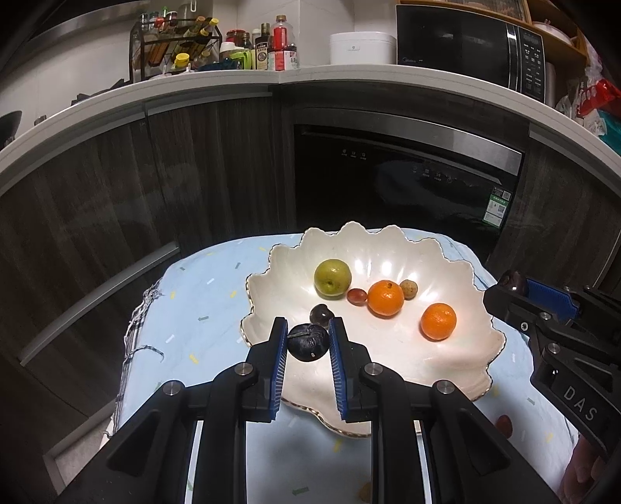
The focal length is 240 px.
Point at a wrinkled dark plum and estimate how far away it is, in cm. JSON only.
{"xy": [307, 340], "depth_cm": 10.8}
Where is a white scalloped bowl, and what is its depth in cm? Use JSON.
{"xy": [283, 291], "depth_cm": 28.5}
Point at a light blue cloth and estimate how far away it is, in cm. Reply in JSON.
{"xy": [298, 461], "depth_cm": 15.7}
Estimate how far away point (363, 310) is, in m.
0.291
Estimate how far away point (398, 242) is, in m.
0.326
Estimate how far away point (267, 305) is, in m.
0.255
